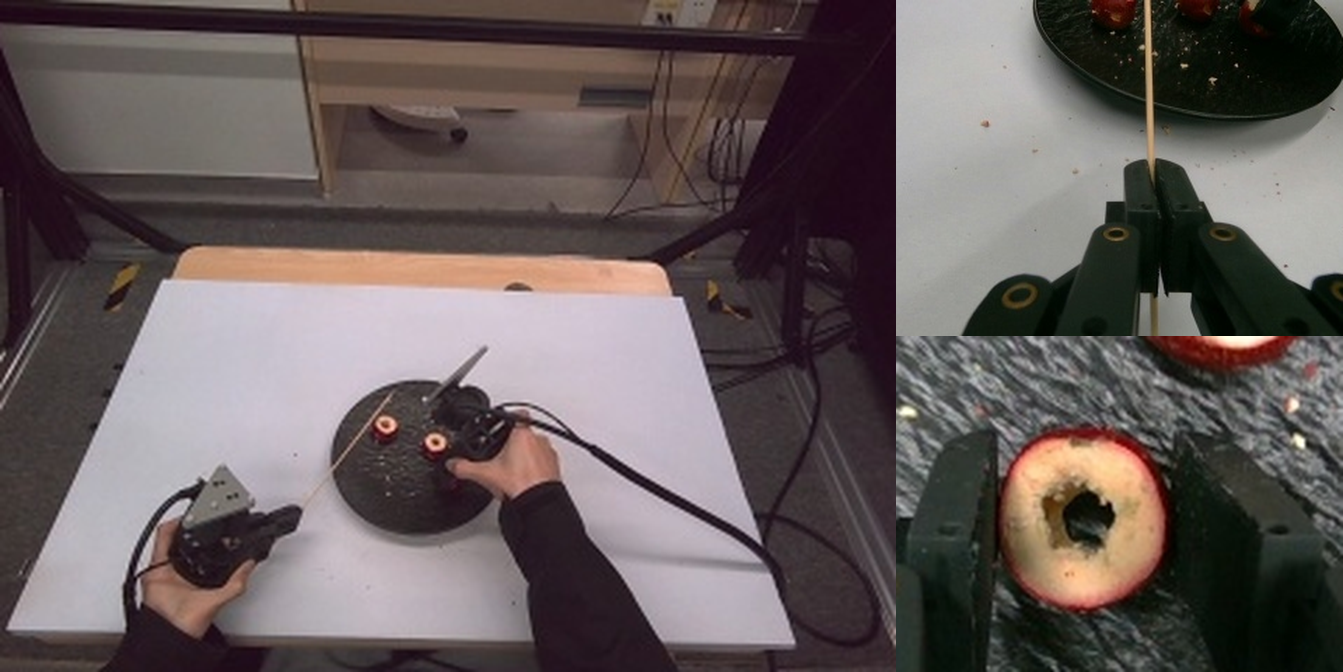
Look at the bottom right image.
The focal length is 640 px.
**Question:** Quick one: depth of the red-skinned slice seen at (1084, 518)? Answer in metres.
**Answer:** 0.093 metres

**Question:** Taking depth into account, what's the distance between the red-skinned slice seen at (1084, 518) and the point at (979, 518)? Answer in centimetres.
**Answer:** 2.1 centimetres

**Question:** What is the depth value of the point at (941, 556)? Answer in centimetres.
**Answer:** 6.9 centimetres

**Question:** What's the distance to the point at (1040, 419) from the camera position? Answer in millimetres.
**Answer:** 122 millimetres

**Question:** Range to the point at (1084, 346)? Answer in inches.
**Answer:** 4.7 inches

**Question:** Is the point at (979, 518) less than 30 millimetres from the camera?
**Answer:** No

